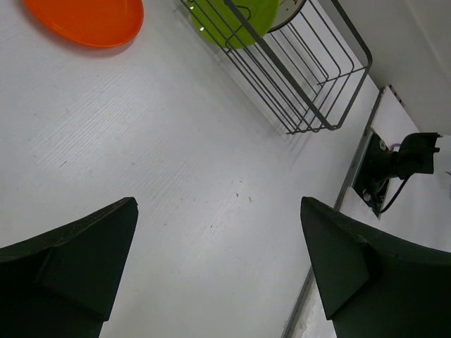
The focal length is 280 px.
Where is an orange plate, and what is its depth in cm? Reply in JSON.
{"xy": [89, 22], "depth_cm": 36.5}
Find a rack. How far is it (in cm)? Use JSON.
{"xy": [303, 74], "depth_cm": 59.8}
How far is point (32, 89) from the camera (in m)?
0.32
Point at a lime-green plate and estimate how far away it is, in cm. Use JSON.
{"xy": [261, 12], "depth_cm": 40.9}
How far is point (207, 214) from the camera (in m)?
0.42
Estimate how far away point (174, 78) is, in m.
0.43
